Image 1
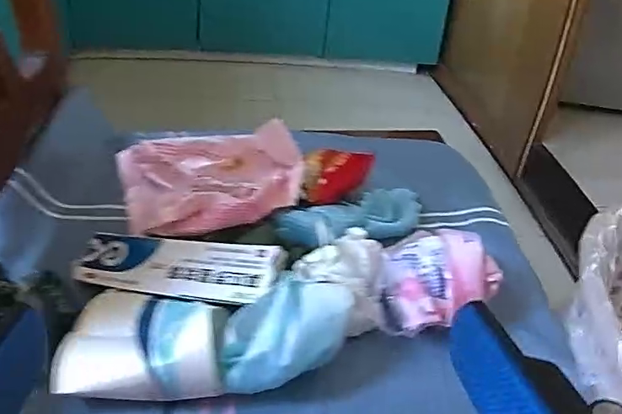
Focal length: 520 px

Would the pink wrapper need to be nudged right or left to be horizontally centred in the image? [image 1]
right
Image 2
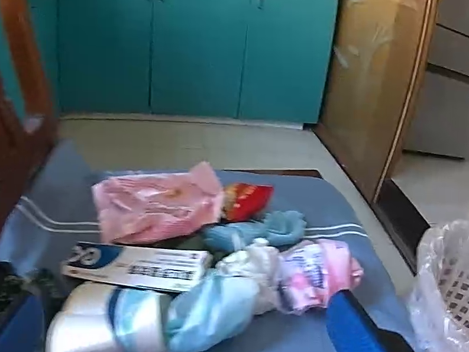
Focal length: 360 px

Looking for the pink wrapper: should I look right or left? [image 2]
left
